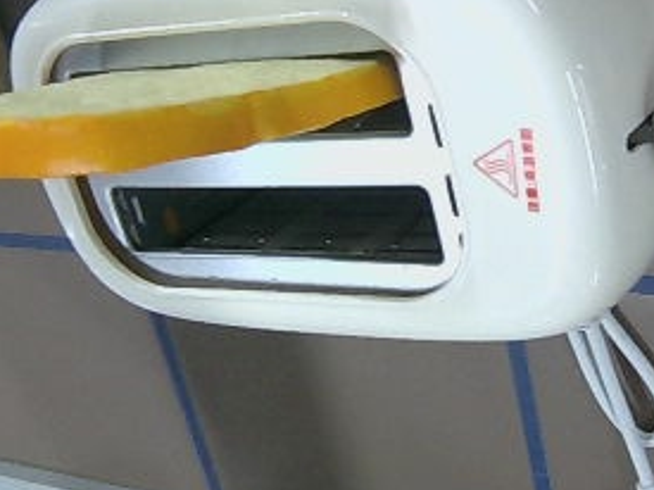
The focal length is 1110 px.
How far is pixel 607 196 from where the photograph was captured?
0.951ft

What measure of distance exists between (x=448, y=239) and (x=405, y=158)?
0.027 m

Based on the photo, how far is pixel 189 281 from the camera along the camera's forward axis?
39.6cm

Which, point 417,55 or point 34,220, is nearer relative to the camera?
point 417,55

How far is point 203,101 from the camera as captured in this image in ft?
0.901

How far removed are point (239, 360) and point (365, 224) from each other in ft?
0.998

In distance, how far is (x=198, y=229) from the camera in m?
0.421

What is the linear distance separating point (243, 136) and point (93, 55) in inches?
4.41

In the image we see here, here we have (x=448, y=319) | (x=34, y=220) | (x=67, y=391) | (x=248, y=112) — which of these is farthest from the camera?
(x=67, y=391)

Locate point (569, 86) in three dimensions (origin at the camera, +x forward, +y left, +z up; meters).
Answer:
(0.281, -0.063, 0.041)

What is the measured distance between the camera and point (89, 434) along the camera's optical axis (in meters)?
0.785

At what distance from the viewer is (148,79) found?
0.310 m

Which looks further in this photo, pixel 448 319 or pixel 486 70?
pixel 448 319

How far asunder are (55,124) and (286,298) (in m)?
0.116

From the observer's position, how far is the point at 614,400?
51.2 centimetres

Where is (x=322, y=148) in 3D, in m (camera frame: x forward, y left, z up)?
(0.337, 0.001, 0.029)

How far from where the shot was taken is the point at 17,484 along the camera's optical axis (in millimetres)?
840

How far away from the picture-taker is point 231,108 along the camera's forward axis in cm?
27.7

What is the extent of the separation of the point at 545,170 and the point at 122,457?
54.9cm

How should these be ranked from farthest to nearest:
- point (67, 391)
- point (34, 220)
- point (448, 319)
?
1. point (67, 391)
2. point (34, 220)
3. point (448, 319)

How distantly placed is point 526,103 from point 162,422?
497 millimetres

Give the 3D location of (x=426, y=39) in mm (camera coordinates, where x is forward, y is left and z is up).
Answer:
(292, -26, 55)

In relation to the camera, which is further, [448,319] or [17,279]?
[17,279]
